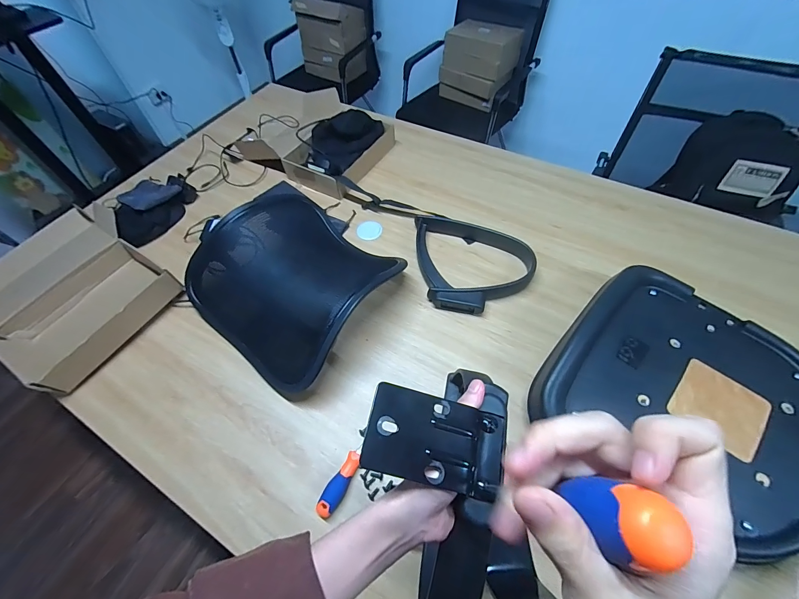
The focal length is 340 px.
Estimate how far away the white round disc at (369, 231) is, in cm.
92.7
